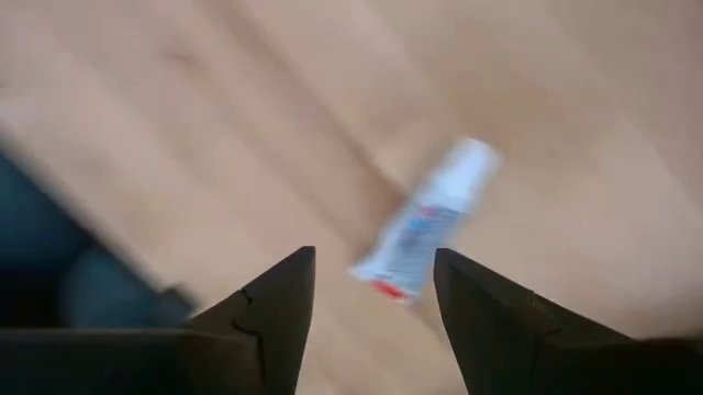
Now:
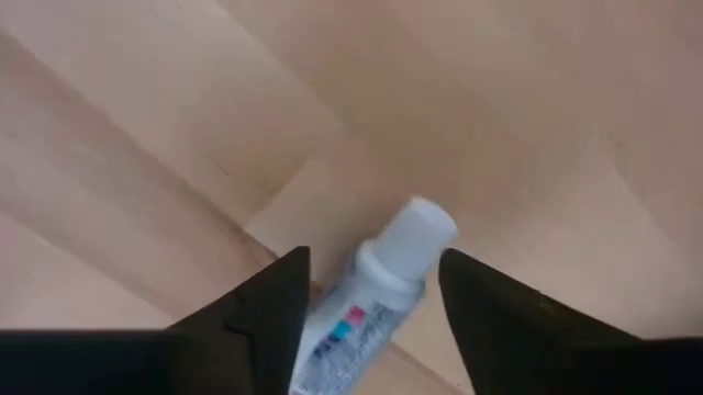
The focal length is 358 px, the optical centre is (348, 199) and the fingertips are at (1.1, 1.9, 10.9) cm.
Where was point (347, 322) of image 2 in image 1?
[420, 217]
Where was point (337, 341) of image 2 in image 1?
[414, 232]
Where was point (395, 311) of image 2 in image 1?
[458, 212]
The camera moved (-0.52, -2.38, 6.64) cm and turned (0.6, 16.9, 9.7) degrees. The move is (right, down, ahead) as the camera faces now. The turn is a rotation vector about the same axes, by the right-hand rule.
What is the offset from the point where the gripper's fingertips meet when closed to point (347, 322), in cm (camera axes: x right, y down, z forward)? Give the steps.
Same point in image 1: (420, 217)
Lens distortion: small
Corrected for the turn = (420, 217) rotated by (-0.6, -16.9, -9.7) degrees = (316, 217)
Shift in y = 217 − 322 = -105 px
Pixels from centre = 217 − 199 = 18 px
Depth = (focal length × move down − pixels from centre × move ahead) / shift = (358 × (-2.38) − 18 × 6.64) / (-105) = (-852.04 − 119.52) / (-105) = -971.56 / (-105) = 9.3 cm
Right of the camera = (x − centre x) × depth / focal length = (347 − 348) × 9.3 / 358 = 0.0 cm
Down from the camera = (y − centre y) × depth / focal length = (322 − 199) × 9.3 / 358 = 3.2 cm
Offset = (right, down, depth) − fingertips = (0.0, 3.2, 9.3) − (1.1, 1.9, 10.9) = (-1.1, 1.3, -1.6) cm
Would closing now pinch that exact spot? yes
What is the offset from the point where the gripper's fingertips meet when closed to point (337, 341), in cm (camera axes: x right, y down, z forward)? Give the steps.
Same point in image 1: (414, 232)
Lens distortion: small
Corrected for the turn = (414, 232) rotated by (-0.6, -16.9, -9.7) degrees = (313, 233)
Shift in y = 233 − 341 = -108 px
Pixels from centre = 233 − 199 = 34 px
Depth = (focal length × move down − pixels from centre × move ahead) / shift = (358 × (-2.38) − 34 × 6.64) / (-108) = (-852.04 − 225.76) / (-108) = -1077.8 / (-108) = 10.0 cm
Right of the camera = (x − centre x) × depth / focal length = (337 − 348) × 10.0 / 358 = -0.3 cm
Down from the camera = (y − centre y) × depth / focal length = (341 − 199) × 10.0 / 358 = 4.0 cm
Offset = (right, down, depth) − fingertips = (-0.3, 4.0, 10.0) − (1.1, 1.9, 10.9) = (-1.4, 2.1, -0.9) cm
Would closing now pinch that exact spot? maybe
